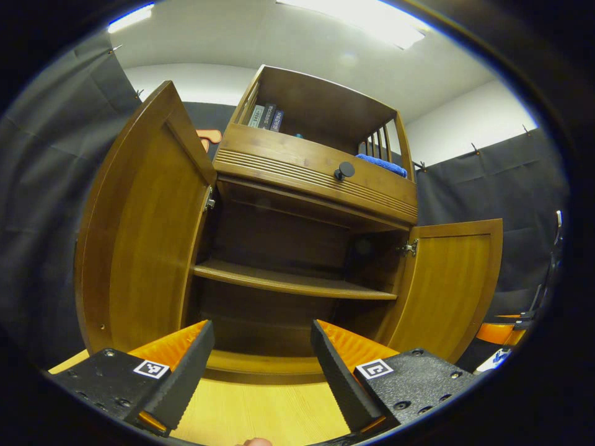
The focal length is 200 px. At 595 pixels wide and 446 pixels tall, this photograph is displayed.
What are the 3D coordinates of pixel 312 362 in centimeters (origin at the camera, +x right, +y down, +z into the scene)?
(7.0, 47.9, 46.4)

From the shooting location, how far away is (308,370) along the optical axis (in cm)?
40.7

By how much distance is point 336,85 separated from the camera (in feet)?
1.93

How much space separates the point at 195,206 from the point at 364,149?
93.5cm

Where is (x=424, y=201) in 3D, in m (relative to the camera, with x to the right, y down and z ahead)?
(0.831, -0.160, 1.091)

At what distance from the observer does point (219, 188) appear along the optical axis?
0.43 meters

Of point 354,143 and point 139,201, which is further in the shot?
point 354,143

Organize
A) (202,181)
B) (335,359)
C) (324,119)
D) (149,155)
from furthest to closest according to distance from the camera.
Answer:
(324,119) > (202,181) > (149,155) > (335,359)

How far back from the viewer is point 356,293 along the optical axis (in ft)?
1.44

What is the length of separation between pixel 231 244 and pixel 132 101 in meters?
1.12

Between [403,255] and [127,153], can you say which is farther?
[403,255]

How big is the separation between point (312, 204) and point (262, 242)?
36.1 centimetres

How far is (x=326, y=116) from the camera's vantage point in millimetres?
799

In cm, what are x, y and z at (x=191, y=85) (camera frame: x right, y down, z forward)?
(-98.0, -162.0, 133.6)

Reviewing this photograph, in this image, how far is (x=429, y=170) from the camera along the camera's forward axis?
110.5 centimetres

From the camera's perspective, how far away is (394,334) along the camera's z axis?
406mm

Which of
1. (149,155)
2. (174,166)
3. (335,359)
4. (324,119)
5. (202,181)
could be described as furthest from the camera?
(324,119)

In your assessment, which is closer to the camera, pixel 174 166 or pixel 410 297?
pixel 174 166

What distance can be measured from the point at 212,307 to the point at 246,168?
0.63m

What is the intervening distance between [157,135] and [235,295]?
0.70 metres

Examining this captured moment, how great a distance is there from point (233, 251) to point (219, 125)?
762mm

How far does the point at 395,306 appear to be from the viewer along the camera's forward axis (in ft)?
1.51

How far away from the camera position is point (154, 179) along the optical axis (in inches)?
5.95
